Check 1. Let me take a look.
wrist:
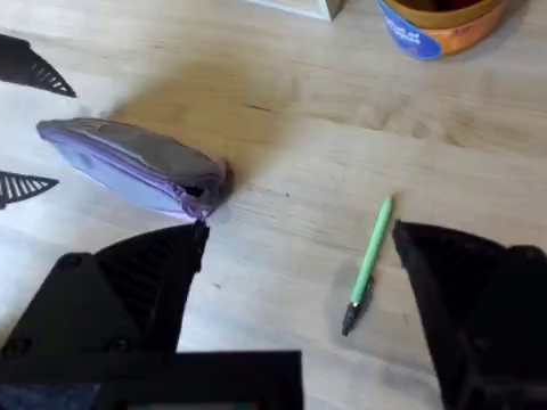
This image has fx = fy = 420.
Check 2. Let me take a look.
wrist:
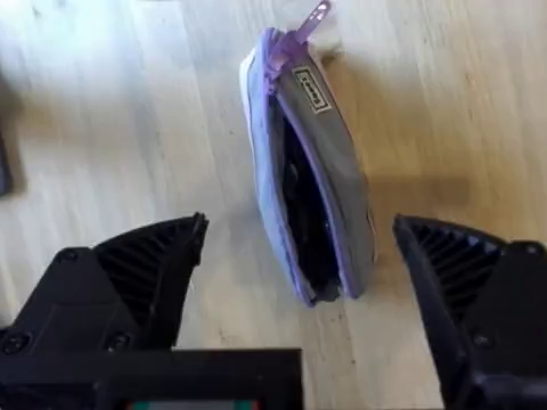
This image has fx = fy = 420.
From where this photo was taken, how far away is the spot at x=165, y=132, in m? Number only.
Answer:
0.395
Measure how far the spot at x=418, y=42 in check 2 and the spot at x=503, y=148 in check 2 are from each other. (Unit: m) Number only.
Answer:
0.121
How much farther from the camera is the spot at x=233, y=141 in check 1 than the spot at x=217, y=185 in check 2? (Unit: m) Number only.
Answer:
0.108
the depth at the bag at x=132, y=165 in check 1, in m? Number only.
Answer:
0.422
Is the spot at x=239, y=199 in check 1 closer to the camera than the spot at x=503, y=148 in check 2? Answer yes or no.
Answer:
No.
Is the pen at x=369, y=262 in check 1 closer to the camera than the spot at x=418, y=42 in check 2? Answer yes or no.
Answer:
No.
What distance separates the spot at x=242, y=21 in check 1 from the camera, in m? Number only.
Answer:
0.528
